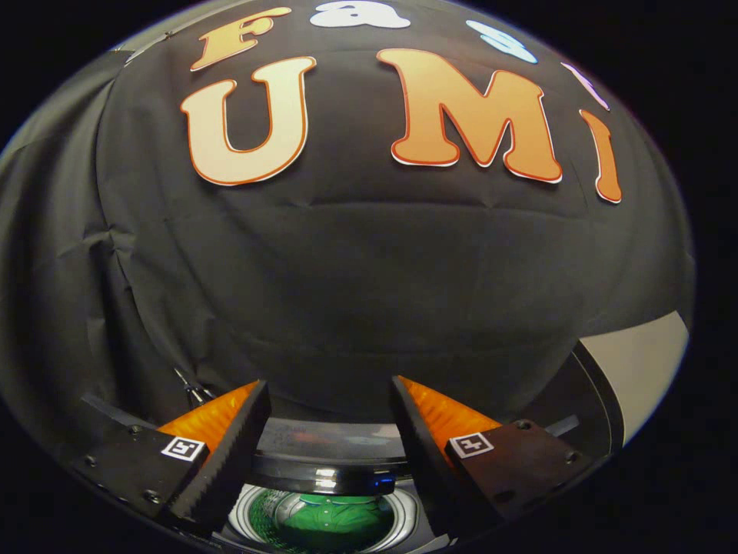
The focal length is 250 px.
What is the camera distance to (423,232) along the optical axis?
18.25 inches

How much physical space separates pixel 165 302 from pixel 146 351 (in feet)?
0.66

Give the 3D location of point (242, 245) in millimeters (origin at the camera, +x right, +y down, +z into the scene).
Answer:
(-271, -82, 493)

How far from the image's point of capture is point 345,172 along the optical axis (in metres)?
0.42

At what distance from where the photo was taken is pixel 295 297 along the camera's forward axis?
0.54 metres

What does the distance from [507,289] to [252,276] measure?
573 millimetres

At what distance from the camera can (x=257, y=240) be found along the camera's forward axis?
486mm

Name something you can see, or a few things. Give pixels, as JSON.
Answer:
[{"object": "green clothes", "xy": [336, 519]}, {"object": "washing machine", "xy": [324, 492]}, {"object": "pale perforated drum", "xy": [254, 516]}]

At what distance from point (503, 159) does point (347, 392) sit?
77.7 centimetres

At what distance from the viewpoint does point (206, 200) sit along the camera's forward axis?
45.2cm

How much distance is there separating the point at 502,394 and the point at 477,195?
0.69 meters

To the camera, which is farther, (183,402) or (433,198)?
(183,402)

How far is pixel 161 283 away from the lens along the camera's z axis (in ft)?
1.67

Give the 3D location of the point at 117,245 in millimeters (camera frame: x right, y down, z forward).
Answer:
(-619, -105, 386)

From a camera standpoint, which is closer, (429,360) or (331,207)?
(331,207)

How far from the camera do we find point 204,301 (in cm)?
56.9

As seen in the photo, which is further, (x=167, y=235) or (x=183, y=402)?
(x=183, y=402)

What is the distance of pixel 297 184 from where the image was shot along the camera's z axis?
43.5cm
